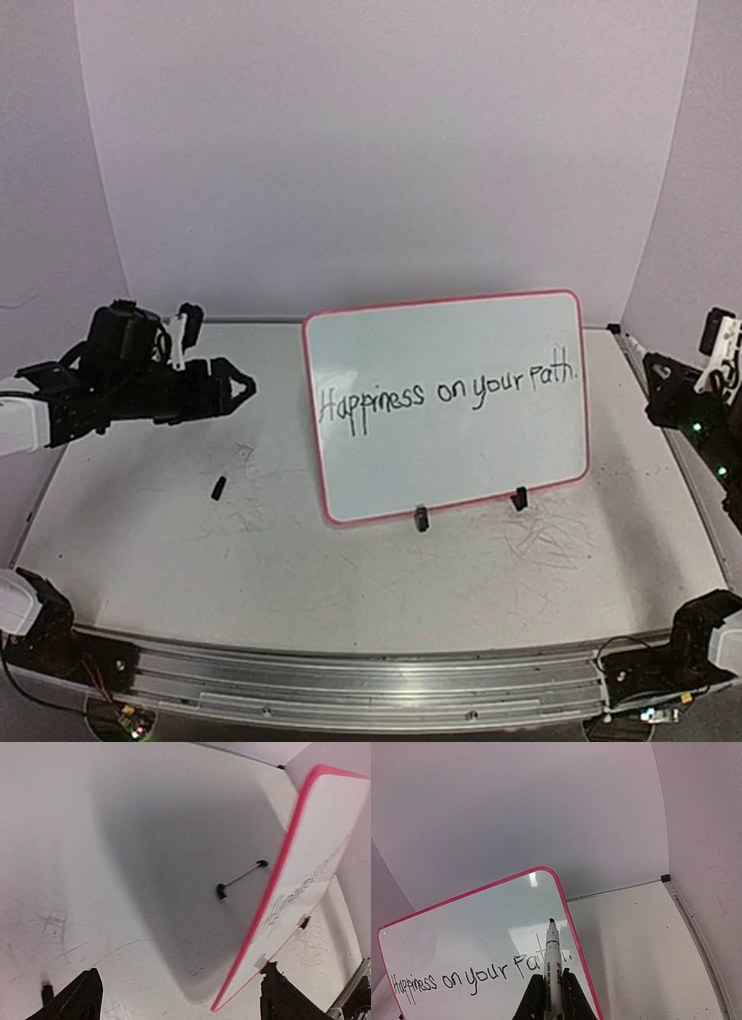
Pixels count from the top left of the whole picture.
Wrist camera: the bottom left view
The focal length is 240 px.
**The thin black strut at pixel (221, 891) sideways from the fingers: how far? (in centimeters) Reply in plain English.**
Compared with the fingertips, the thin black strut at pixel (221, 891) sits off to the side by 6.2 cm right.

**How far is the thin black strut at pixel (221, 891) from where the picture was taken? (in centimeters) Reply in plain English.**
Seen from the camera, the thin black strut at pixel (221, 891) lies at a depth of 39.4 cm.

